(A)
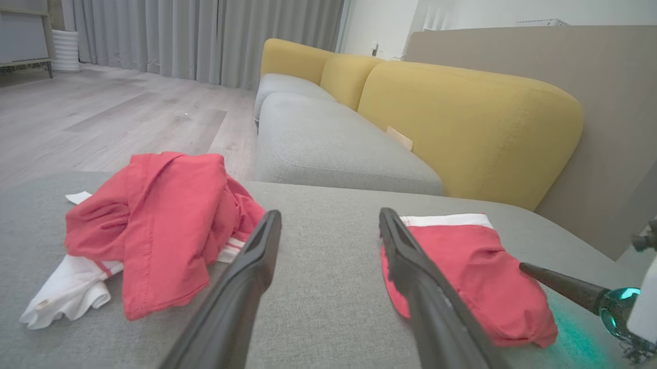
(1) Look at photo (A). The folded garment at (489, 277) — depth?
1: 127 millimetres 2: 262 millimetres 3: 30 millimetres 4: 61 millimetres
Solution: 2
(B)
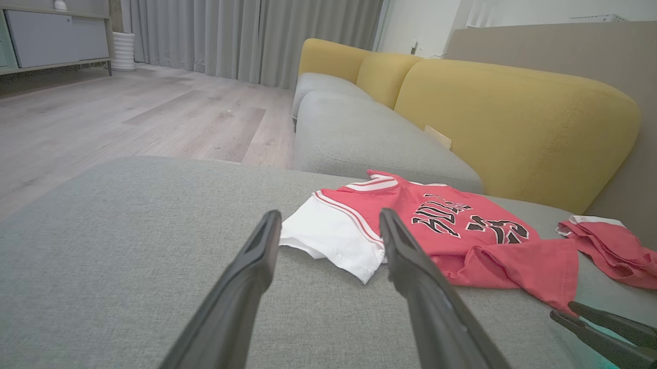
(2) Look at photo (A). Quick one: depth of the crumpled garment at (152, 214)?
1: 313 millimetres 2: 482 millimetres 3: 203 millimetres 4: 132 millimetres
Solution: 3
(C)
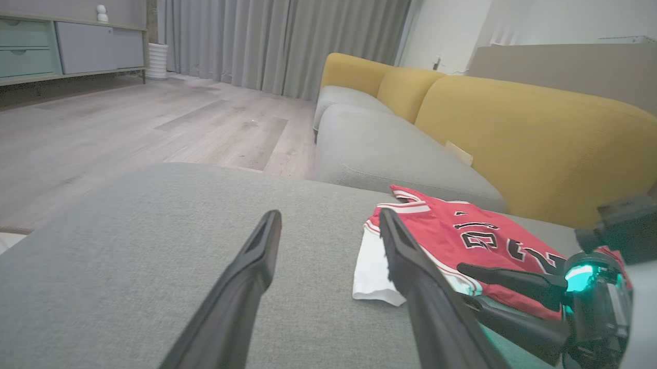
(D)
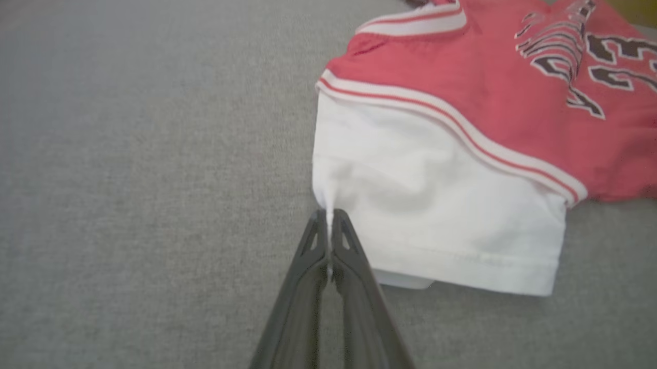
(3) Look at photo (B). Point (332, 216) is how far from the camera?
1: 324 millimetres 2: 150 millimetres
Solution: 1
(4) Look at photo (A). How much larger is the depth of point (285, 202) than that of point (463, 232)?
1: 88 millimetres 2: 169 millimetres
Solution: 1
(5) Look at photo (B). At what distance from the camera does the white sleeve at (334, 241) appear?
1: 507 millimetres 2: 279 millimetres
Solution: 2
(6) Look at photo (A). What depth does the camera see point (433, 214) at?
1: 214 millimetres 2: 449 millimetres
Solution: 2
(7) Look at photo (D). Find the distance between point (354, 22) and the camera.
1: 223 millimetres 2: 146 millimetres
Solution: 1
